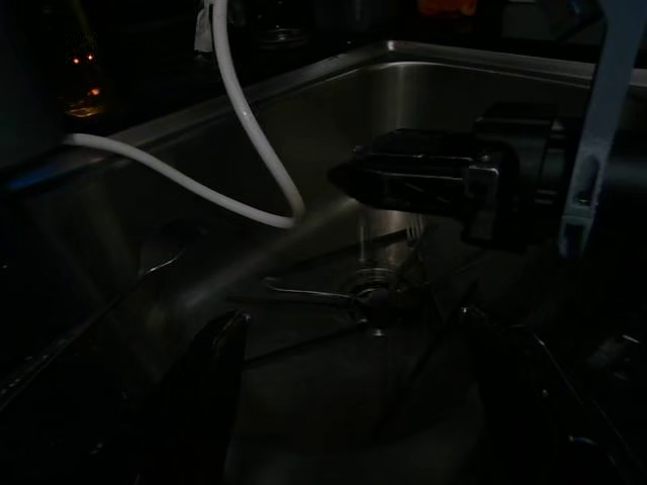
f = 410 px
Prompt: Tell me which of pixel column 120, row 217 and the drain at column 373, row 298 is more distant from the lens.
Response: The drain at column 373, row 298, it's more distant.

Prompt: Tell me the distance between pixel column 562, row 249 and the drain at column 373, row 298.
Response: They're about 0.317 metres apart.

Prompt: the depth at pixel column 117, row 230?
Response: 0.370 metres from the camera.

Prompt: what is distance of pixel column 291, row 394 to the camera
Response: It's 0.388 metres away.

